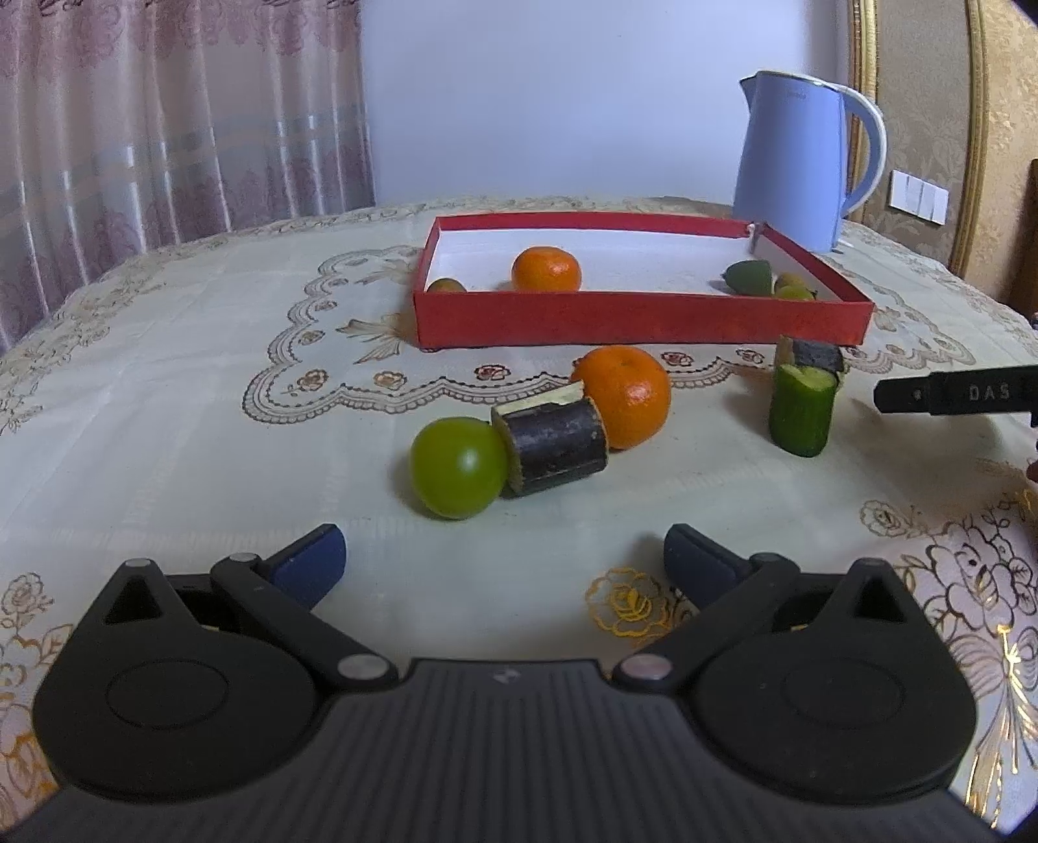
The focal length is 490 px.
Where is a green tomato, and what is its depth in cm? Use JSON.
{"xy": [459, 458], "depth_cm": 15.0}
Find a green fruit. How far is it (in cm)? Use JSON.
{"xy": [747, 276], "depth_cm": 31.7}
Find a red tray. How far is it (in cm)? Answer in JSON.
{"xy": [654, 276], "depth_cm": 35.5}
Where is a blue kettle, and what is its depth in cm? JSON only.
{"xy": [791, 185], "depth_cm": 46.0}
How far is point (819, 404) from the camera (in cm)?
17.8
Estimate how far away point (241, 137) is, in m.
0.763
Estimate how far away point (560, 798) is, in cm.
3.8
